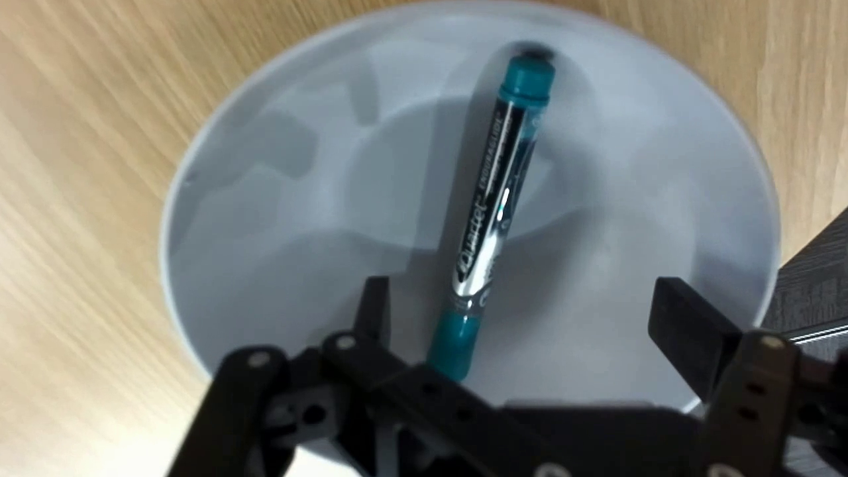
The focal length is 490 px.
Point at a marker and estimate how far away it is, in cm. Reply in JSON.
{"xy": [525, 88], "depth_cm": 14.5}
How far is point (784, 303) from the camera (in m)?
1.159
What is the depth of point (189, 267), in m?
0.133
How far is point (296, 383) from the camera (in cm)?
11.0
